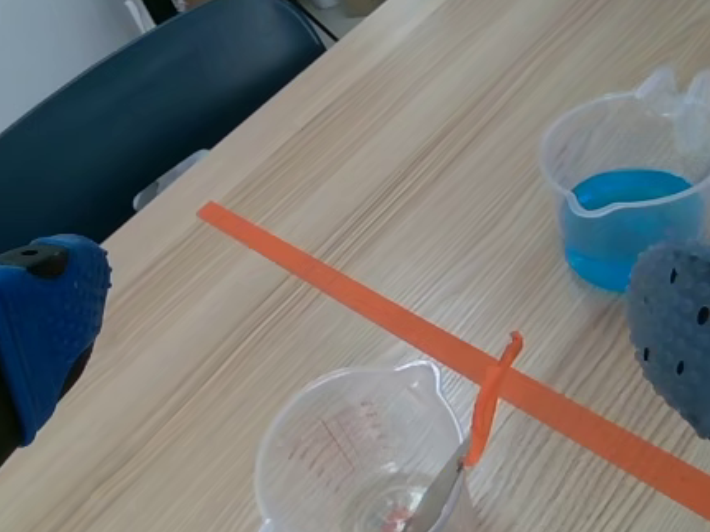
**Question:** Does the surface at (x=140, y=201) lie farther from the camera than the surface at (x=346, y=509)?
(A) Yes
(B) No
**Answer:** A

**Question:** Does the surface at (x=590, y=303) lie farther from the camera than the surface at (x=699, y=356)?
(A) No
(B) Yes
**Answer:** B

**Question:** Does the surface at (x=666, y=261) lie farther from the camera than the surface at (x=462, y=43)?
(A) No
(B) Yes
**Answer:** A

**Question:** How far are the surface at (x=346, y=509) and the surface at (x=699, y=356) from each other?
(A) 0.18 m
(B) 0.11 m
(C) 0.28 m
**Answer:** C

